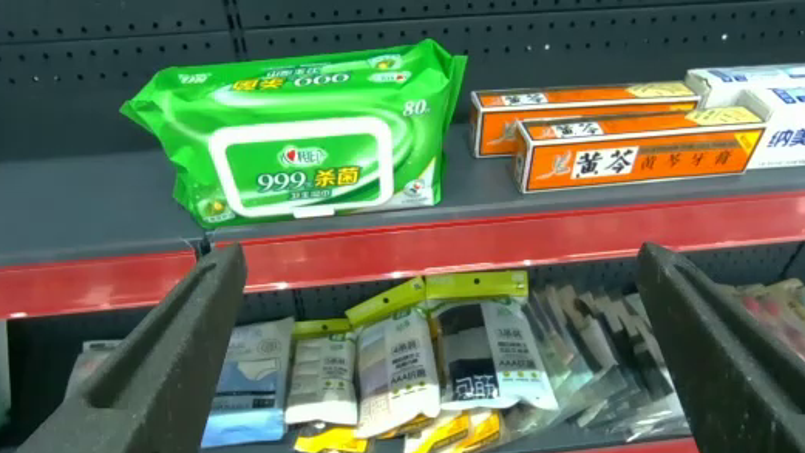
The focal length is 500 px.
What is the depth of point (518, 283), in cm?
81.9
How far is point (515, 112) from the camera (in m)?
0.41
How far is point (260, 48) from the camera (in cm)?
56.0
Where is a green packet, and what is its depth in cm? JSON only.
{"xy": [302, 136], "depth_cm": 31.6}
